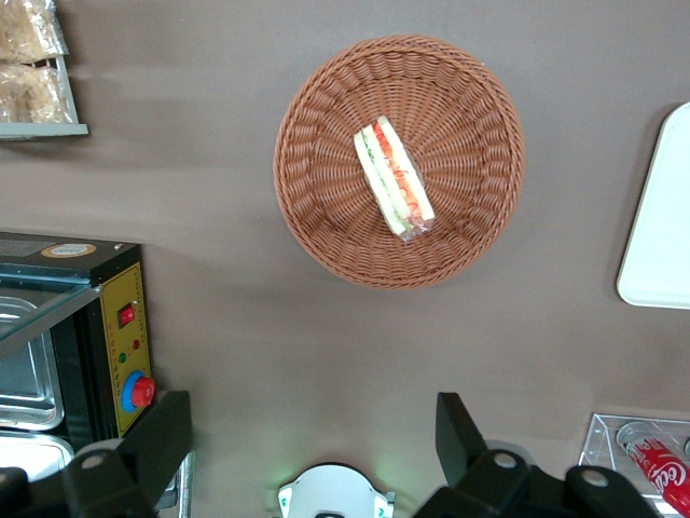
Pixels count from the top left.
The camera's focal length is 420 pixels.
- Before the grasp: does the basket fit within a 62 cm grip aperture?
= Yes.
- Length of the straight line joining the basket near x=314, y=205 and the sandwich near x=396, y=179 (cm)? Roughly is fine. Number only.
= 14
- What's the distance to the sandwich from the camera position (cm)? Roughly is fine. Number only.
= 45
